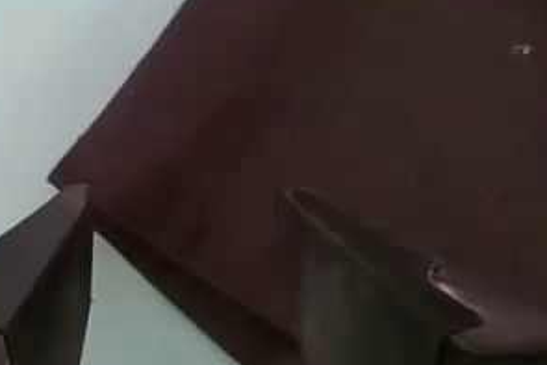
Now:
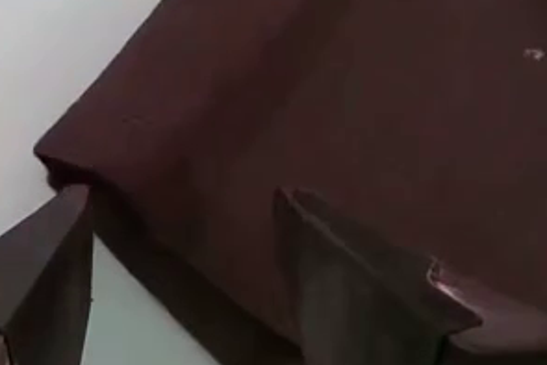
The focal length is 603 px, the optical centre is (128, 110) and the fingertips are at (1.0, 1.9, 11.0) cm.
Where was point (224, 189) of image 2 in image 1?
[222, 199]
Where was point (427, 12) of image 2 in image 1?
[412, 15]
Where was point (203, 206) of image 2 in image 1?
[202, 216]
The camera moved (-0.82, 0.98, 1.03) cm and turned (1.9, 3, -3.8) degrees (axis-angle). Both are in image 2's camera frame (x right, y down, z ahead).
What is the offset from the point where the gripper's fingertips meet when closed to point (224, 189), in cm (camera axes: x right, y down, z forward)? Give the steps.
In image 1: (222, 199)
Lens distortion: small
Corrected for the turn = (222, 199) rotated by (-1.9, -3, 3.8) degrees = (184, 224)
Disparity in x = 184 - 224 = -40 px
Pixels from centre = 184 - 128 = 56 px
Depth = (focal length × move right - pixels from centre × move ahead) / disparity = (603 × (-0.82) - 56 × 1.03) / (-40) = (-494.46 - 57.68) / (-40) = -552.14 / (-40) = 13.8 cm
Right of the camera = (x - centre x) × depth / focal length = (224 - 128) × 13.8 / 603 = 2.2 cm
Down from the camera = (y - centre y) × depth / focal length = (189 - 110) × 13.8 / 603 = 1.8 cm
Offset = (right, down, depth) - fingertips = (2.2, 1.8, 13.8) - (1.0, 1.9, 11.0) = (1.2, -0.1, 2.8) cm
Between the fingers? no
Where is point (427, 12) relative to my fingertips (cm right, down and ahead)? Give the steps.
In image 1: (412, 15)
Lens distortion: small
Corrected for the turn = (412, 15) rotated by (-1.9, -3, 3.8) degrees = (378, 55)
Disparity in x = 378 - 427 = -49 px
Pixels from centre = 378 - 128 = 250 px
Depth = (focal length × move right - pixels from centre × move ahead) / disparity = (603 × (-0.82) - 250 × 1.03) / (-49) = (-494.46 - 257.5) / (-49) = -751.96 / (-49) = 15.3 cm
Right of the camera = (x - centre x) × depth / focal length = (427 - 128) × 15.3 / 603 = 7.6 cm
Down from the camera = (y - centre y) × depth / focal length = (12 - 110) × 15.3 / 603 = -2.5 cm
Offset = (right, down, depth) - fingertips = (7.6, -2.5, 15.3) - (1.0, 1.9, 11.0) = (6.6, -4.4, 4.3) cm
Between the fingers? no
